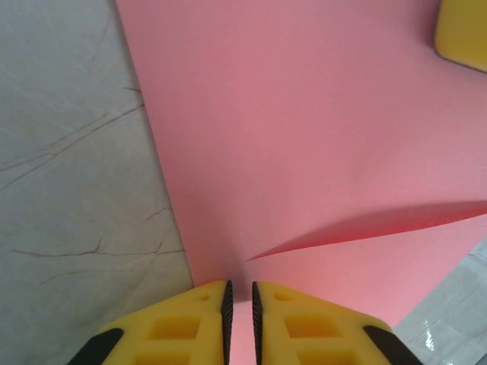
The lateral offset of the pink sheet at pixel (320, 141) from the gripper fingertips is 2.5 centimeters right.
Projected onto the approach axis, the distance from the fingertips to the pink sheet at pixel (320, 141) comes to 2.1 centimeters.
